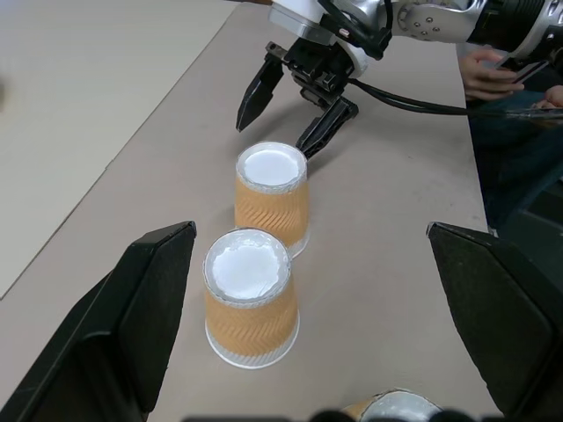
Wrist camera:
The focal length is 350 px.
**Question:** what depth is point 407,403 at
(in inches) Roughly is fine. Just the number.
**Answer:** 7

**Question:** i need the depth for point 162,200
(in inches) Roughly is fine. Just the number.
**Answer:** 14

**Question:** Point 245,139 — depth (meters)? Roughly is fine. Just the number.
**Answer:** 0.42

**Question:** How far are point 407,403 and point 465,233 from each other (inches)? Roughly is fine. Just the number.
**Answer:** 5

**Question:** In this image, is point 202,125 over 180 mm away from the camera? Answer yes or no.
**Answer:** yes

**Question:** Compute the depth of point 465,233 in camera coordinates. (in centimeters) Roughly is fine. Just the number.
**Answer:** 9

